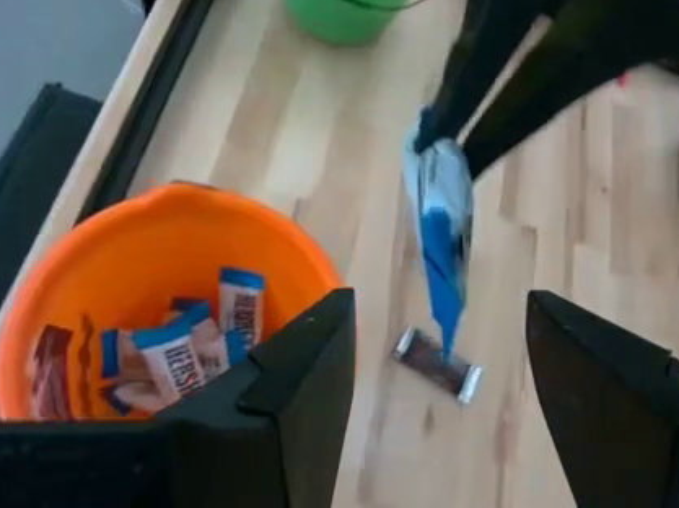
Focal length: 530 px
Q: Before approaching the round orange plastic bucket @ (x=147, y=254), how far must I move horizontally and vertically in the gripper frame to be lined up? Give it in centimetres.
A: 16.1 to the left; 7.3 down
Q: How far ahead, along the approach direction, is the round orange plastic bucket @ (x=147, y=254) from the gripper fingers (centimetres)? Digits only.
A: 19.6
